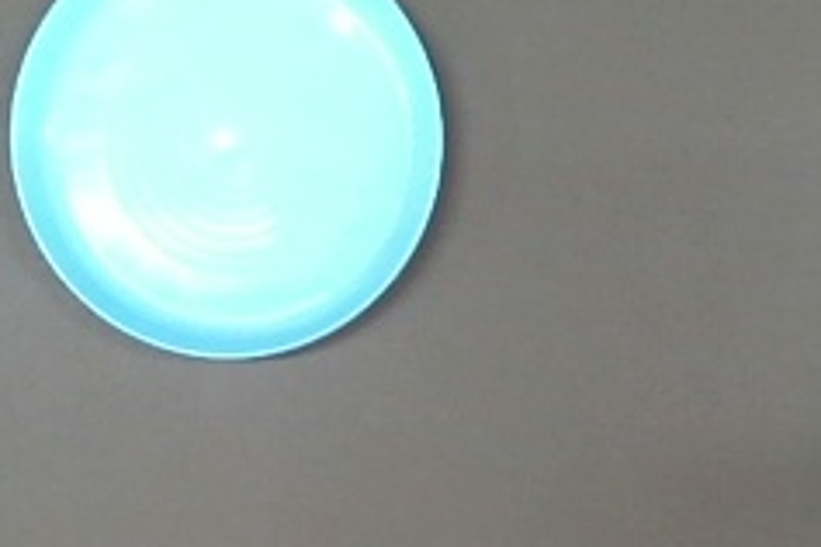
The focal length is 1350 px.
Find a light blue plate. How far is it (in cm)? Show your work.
Location: (226, 98)
Endpoints: (12, 140), (441, 140)
Apparent size = 441 - 12 = 429 px
Real size ≈ 18.5 cm
Distance from the camera = focal length * real size / apparent size = 1350 * 18.5 / 429 = 58.2 cm
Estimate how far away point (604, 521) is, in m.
0.61
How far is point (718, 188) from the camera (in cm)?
59.4
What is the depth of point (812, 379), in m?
0.60
